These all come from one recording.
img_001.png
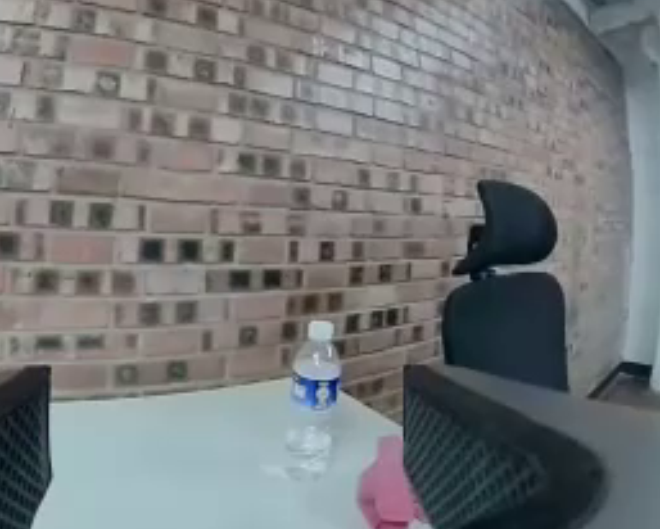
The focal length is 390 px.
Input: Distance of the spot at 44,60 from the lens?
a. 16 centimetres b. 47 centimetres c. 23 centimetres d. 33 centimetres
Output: b.
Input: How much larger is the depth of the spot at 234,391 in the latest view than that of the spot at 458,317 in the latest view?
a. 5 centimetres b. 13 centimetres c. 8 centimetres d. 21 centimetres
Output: b.
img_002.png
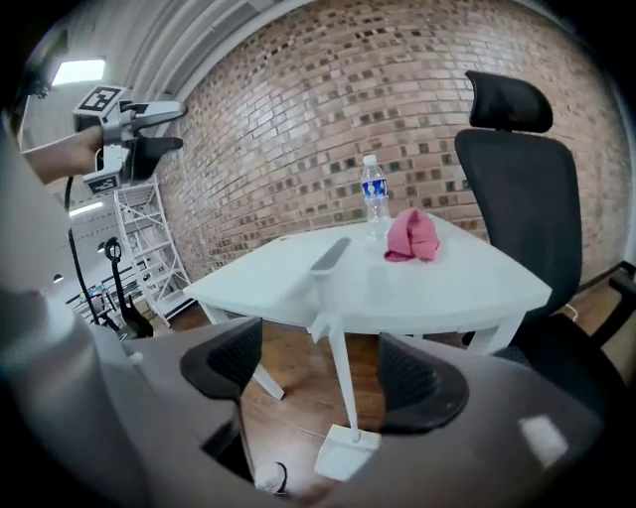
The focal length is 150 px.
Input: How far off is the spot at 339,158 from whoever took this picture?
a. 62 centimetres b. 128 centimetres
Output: a.
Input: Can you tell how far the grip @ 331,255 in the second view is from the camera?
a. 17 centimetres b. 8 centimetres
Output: a.
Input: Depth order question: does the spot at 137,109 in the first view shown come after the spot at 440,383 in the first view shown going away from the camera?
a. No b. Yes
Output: b.
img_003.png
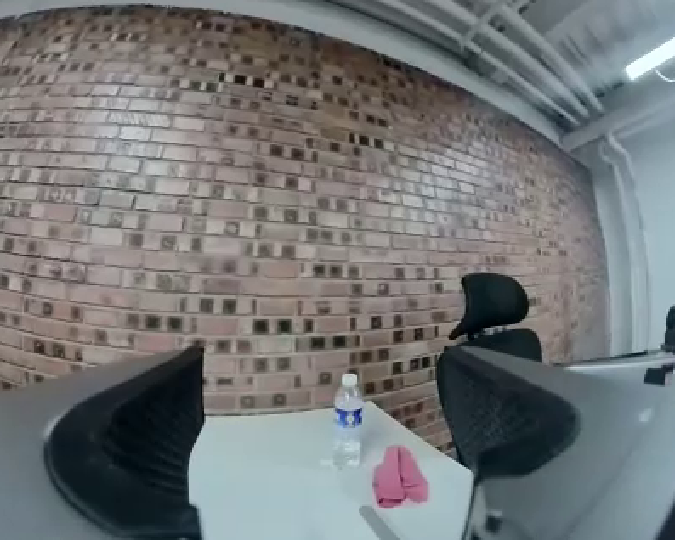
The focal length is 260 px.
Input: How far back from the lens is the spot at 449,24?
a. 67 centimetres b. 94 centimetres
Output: b.
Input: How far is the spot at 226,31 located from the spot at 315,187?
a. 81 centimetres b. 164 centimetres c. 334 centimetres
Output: a.
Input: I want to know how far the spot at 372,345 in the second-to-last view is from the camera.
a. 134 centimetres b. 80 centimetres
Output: b.
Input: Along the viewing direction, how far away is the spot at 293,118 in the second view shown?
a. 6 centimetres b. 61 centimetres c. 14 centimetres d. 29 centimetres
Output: b.
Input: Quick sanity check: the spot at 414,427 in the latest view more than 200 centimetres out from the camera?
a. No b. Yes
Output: a.
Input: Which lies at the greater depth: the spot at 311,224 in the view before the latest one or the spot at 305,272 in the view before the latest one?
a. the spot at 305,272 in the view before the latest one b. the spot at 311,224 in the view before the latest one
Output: b.
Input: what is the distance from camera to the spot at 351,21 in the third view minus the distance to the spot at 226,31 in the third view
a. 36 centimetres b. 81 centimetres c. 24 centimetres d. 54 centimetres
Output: c.
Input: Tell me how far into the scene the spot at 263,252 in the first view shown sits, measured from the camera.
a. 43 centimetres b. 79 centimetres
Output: b.
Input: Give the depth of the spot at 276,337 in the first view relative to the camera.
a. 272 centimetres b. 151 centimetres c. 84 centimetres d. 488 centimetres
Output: c.
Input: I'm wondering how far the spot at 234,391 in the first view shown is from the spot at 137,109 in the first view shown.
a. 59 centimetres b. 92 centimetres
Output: a.
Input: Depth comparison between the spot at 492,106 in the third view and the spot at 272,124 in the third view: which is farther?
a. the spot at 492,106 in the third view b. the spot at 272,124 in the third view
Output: a.
